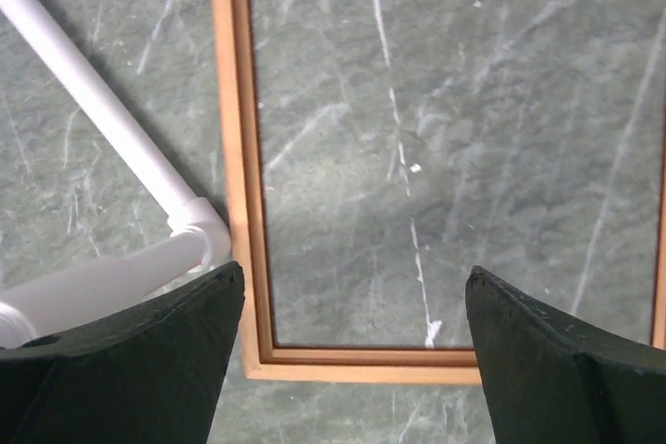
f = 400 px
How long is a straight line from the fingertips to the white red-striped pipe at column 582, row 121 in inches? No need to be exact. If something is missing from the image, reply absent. absent
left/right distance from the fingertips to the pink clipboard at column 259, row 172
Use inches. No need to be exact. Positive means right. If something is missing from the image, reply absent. absent
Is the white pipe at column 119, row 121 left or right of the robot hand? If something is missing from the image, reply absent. left
